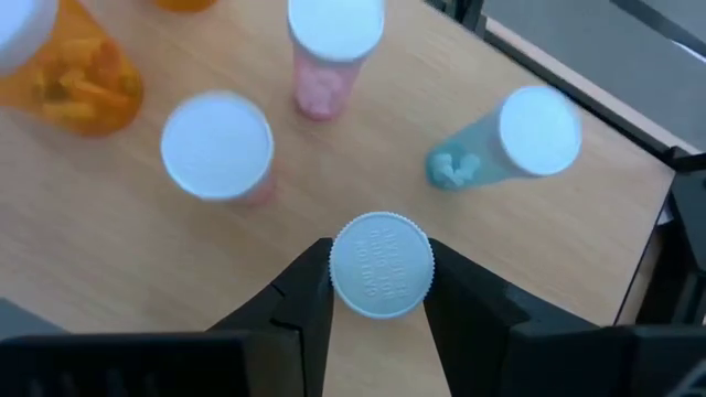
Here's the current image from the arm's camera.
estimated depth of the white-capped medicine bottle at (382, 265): 8.4cm
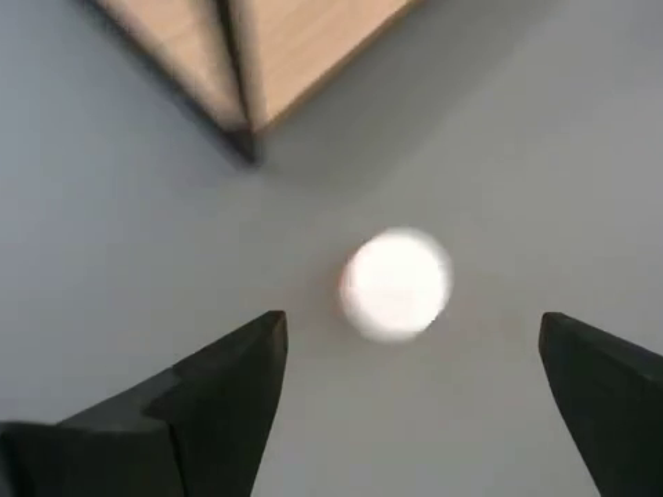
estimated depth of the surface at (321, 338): 24.7cm
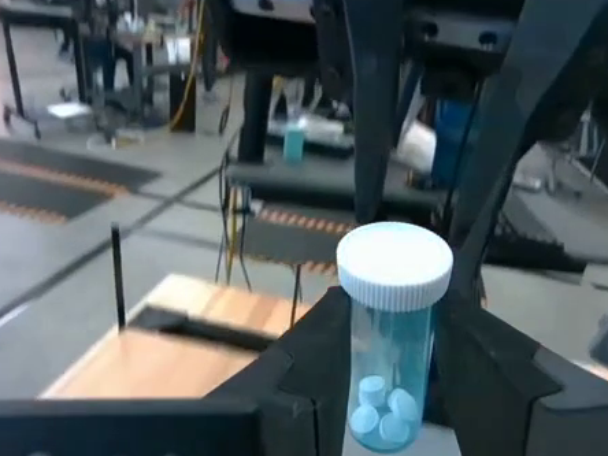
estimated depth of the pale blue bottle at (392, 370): 10.4cm
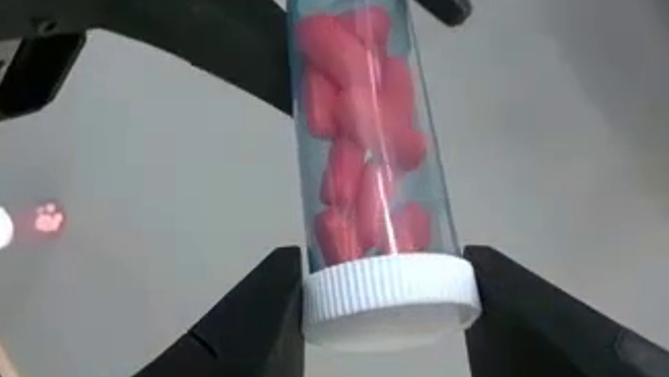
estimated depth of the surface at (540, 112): 38.3cm
